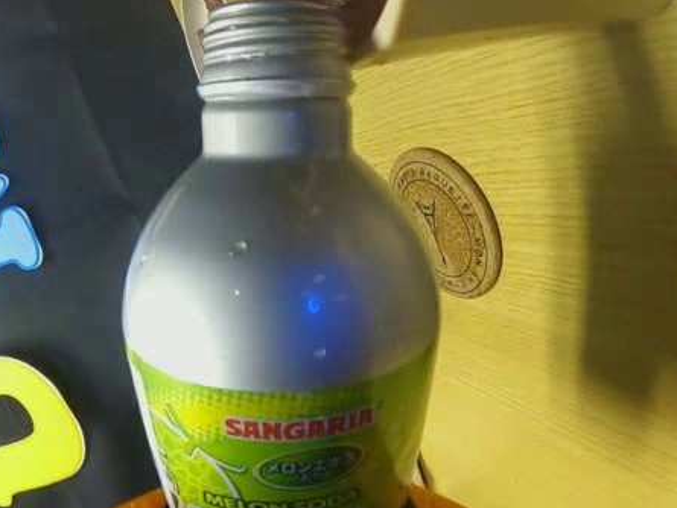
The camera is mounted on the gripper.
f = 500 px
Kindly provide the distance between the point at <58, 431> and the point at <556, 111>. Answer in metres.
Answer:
My estimate is 0.867 m.
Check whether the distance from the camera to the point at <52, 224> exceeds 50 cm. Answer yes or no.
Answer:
Yes.
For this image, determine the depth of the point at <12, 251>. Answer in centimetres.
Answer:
Looks like 67.8 cm.
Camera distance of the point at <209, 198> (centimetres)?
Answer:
The depth is 8.3 cm.
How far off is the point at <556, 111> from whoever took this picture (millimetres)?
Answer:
It's 191 mm away.
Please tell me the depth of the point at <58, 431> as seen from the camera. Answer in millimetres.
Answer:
The point at <58, 431> sits about 702 mm away.
